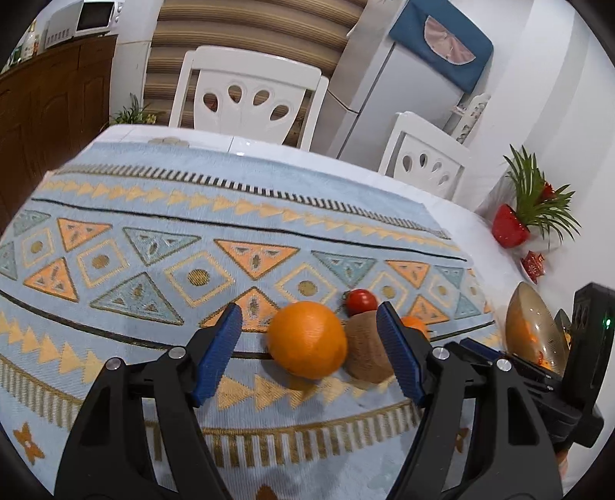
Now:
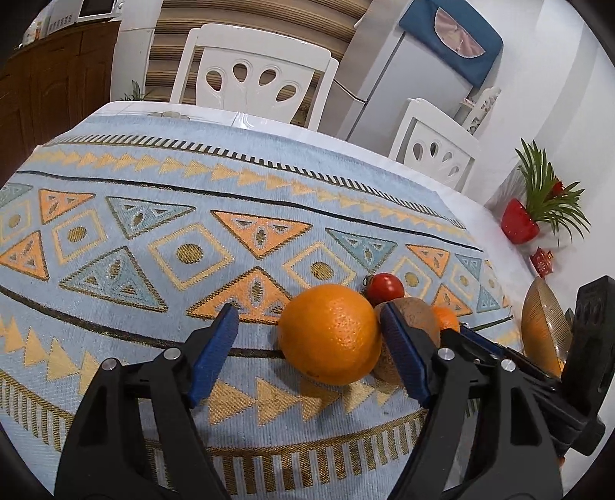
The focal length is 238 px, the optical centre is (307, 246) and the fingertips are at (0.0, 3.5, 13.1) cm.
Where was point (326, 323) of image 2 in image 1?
[302, 332]
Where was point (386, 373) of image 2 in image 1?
[360, 372]
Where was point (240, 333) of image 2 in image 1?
[240, 339]
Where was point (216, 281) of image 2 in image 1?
[221, 300]
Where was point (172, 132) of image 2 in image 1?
[174, 161]
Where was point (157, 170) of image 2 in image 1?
[165, 202]
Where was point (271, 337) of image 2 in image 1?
[264, 343]
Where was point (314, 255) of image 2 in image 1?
[301, 275]
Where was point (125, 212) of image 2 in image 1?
[141, 242]
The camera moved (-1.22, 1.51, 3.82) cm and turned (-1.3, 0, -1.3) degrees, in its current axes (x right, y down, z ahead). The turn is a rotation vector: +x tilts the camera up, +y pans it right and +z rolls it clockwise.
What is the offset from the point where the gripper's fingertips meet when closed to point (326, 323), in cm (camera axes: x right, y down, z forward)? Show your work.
In image 1: (302, 332)
Lens distortion: small
Without the rotation = (302, 332) rotated by (1.3, 0, 1.3) degrees = (300, 326)
Parallax in x = 300 - 326 = -26 px
Pixels from centre = 300 - 307 = -7 px
Depth = (focal length * move right - pixels from centre * move ahead) / parallax = (238 * (-1.22) - (-7) * 3.82) / (-26) = (-290.36 - (-26.74)) / (-26) = -263.62 / (-26) = 10.1 cm
Right of the camera = (x - centre x) * depth / focal length = (326 - 307) * 10.1 / 238 = 0.8 cm
Down from the camera = (y - centre y) * depth / focal length = (323 - 246) * 10.1 / 238 = 3.3 cm
From the fingertips = (right, down, depth) - fingertips = (0.8, 3.3, 10.1) - (0.0, 3.5, 13.1) = (0.8, -0.2, -3.0) cm
Between the fingers? maybe
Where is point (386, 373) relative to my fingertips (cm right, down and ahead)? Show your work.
In image 1: (360, 372)
Lens distortion: too large to triangulate
Depth ≈ 12.9 cm
Right of the camera ≈ 5.0 cm
Down from the camera ≈ 8.0 cm
From the fingertips = (right, down, depth) - fingertips = (5.0, 8.0, 12.9) - (0.0, 3.5, 13.1) = (5.0, 4.5, -0.2) cm
Between the fingers? no
